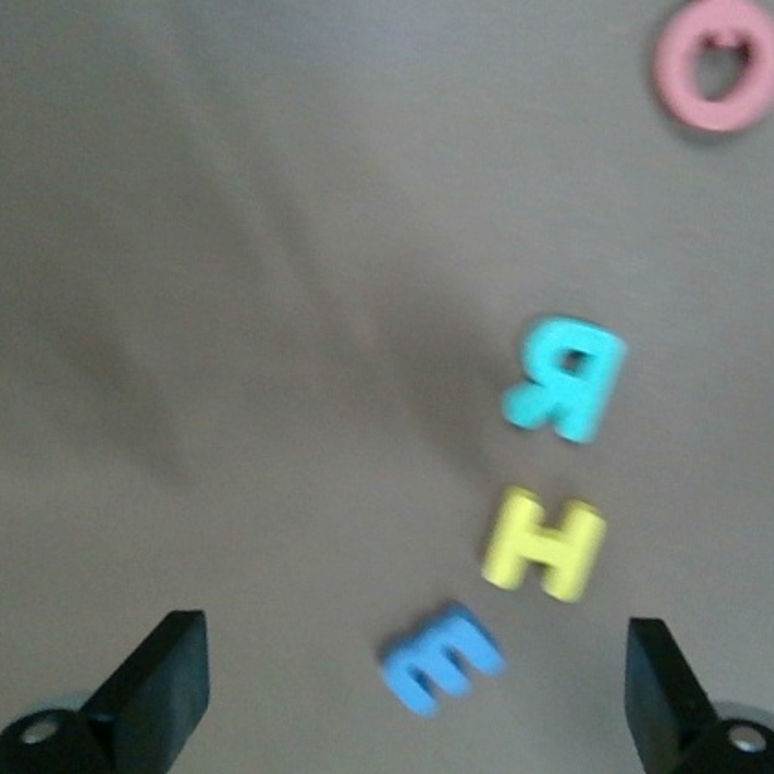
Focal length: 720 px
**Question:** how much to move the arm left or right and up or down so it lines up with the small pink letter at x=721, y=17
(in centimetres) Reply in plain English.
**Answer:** Aligning the claw with the small pink letter at x=721, y=17 in the end effector's frame takes 7.7 cm right and 15.5 cm up.

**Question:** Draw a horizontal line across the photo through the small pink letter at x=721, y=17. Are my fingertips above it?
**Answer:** No.

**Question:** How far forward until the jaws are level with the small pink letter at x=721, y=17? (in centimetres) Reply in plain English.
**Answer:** Projected onto the approach axis, the distance from the fingertips to the small pink letter at x=721, y=17 comes to 3.3 cm.

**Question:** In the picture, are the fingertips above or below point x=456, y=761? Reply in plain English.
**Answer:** In the picture, the fingertips are above point x=456, y=761.

